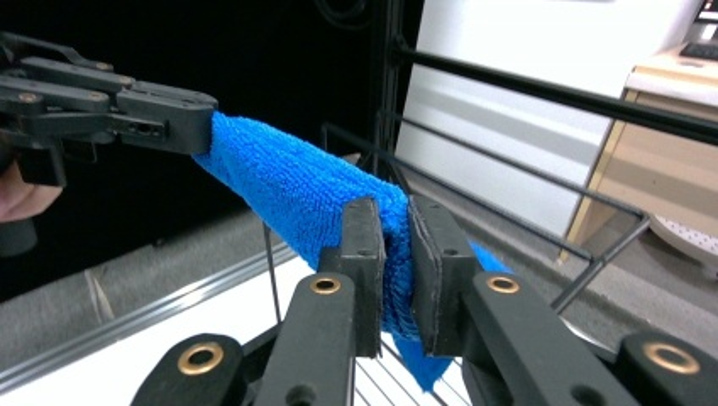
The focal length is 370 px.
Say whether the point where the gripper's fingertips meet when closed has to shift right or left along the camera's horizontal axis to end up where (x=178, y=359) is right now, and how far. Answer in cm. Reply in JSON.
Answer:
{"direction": "left", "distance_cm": 3.5}

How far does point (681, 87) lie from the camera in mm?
943

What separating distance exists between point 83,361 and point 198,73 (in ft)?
3.155

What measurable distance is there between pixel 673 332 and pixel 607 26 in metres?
0.959

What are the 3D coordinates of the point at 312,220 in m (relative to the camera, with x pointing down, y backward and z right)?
(0.006, -0.130, -0.016)

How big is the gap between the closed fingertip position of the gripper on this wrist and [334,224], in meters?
0.018

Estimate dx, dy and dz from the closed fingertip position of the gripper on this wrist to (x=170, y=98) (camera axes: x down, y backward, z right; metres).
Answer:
(-0.057, -0.064, -0.099)

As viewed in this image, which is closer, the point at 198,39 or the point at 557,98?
the point at 557,98

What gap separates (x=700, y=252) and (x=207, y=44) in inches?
72.57

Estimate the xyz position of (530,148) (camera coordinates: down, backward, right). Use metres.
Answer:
(-0.198, -1.331, 0.626)

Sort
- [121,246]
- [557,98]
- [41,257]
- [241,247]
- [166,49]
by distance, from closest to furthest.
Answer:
[557,98] < [166,49] < [41,257] < [121,246] < [241,247]

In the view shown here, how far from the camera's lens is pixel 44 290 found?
125.7cm

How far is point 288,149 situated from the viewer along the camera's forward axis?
0.158 metres

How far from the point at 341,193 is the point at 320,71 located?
4.515ft

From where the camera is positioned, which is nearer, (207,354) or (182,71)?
(207,354)

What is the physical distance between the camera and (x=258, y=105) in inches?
51.82

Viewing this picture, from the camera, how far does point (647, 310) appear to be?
1.218 m

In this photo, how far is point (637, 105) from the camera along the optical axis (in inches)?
31.52

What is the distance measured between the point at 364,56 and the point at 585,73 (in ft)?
2.568

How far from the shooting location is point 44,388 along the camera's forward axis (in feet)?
1.194

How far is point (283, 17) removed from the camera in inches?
47.53

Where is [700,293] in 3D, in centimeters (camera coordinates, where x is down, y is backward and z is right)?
(31.8, -127.9, 119.5)

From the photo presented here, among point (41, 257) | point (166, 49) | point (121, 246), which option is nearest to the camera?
point (166, 49)

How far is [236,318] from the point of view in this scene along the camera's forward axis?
441mm

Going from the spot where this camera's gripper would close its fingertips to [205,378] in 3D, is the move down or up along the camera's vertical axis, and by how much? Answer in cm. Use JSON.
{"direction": "down", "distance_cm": 1.8}

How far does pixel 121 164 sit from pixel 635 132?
5.214ft

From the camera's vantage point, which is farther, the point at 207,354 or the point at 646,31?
the point at 646,31
